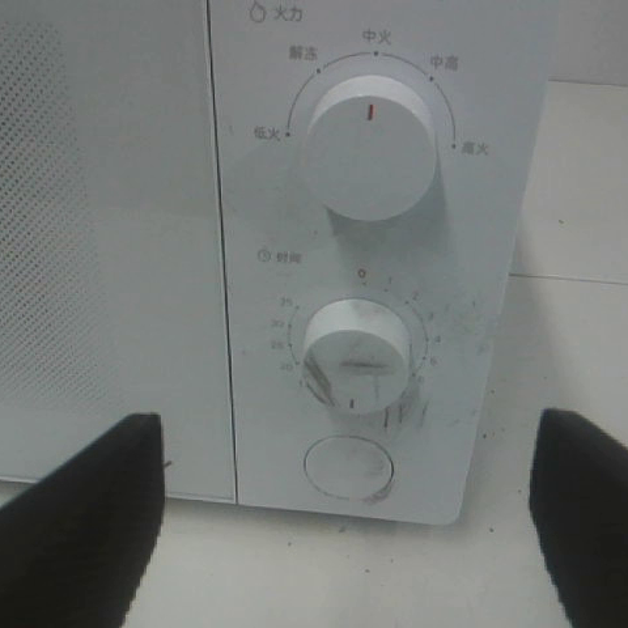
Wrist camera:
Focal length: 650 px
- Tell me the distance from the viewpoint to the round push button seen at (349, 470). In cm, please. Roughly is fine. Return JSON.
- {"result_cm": 26}
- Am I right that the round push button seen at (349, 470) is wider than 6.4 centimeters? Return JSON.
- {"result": false}
